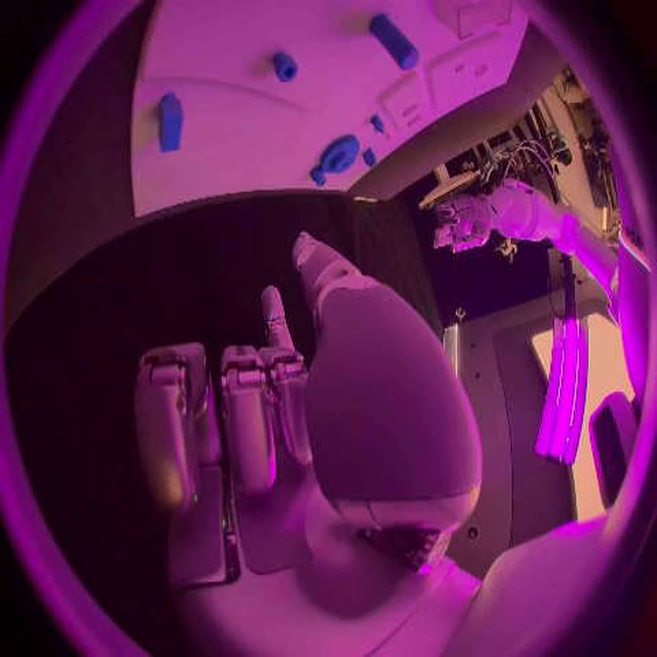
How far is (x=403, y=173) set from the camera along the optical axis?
0.444 meters

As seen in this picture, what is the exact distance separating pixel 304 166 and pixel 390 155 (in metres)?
0.213

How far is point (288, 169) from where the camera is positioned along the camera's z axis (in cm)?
20.3

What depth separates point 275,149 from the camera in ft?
0.518

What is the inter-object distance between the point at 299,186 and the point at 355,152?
0.320 ft

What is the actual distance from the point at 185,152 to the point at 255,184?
109mm

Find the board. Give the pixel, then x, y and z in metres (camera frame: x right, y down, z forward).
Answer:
[245,149], at (-0.073, -0.134, 0.133)

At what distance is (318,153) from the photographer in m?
0.204

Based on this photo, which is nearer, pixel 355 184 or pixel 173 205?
pixel 173 205

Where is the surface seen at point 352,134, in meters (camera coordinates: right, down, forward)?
(0.039, -0.208, 0.194)

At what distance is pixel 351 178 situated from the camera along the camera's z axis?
0.336 m

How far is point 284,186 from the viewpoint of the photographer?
0.775 ft

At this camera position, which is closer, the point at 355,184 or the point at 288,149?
the point at 288,149

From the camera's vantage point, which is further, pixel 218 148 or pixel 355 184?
pixel 355 184

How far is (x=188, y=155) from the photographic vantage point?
0.096 m

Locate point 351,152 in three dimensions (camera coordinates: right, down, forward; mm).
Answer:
(38, -196, 212)

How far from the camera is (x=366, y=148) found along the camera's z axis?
0.799 feet

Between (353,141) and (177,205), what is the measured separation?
8.75 inches
